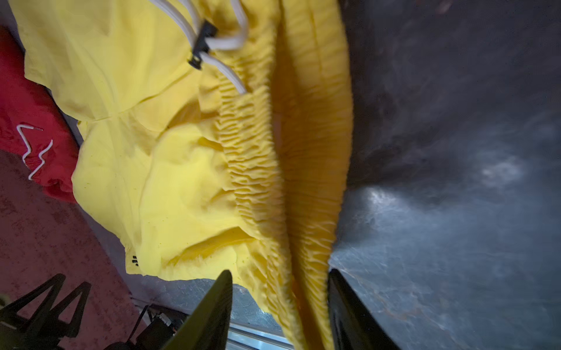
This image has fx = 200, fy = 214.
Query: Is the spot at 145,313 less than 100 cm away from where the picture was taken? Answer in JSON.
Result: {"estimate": true}
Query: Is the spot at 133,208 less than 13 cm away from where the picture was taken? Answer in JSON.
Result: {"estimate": false}
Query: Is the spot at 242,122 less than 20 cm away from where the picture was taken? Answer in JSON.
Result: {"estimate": true}
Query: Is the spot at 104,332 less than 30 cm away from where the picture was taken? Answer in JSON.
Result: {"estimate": false}
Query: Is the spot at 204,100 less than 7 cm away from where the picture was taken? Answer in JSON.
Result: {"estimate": false}
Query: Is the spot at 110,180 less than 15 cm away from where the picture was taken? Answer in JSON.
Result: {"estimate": false}
